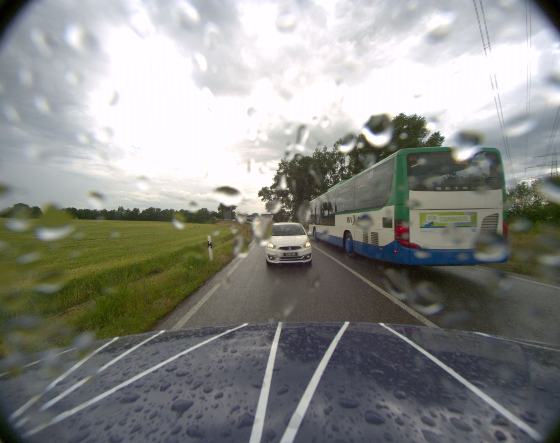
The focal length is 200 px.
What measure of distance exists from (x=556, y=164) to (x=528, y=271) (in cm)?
180

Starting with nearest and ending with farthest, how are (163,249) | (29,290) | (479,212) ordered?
(479,212) < (29,290) < (163,249)

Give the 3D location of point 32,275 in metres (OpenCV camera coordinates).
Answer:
(-10.05, 2.07, 7.94)

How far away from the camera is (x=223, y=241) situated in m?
22.3

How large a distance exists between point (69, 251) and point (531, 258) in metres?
22.1

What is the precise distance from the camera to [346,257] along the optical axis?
28.6 ft

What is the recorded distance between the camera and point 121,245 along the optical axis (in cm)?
1770

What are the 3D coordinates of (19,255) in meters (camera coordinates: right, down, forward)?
(-16.44, 1.98, 12.34)

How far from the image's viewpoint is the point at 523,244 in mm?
3119

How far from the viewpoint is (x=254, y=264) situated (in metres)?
7.67

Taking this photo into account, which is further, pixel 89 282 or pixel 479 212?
pixel 89 282

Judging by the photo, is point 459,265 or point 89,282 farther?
point 89,282

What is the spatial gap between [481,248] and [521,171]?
55.8 inches

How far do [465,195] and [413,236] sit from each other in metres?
1.11

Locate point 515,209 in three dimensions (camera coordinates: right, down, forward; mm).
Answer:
(3692, -230, 3103)

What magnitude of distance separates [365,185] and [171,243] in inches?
776

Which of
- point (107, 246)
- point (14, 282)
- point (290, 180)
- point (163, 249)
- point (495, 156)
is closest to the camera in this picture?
point (495, 156)

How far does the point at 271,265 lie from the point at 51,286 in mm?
6980

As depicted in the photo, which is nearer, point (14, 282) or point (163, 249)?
point (14, 282)

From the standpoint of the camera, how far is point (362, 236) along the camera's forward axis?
20.5 feet

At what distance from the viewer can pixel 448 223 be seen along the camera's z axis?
315 cm

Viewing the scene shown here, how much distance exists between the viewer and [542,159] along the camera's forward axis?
10.3 feet

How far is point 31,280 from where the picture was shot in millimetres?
7137
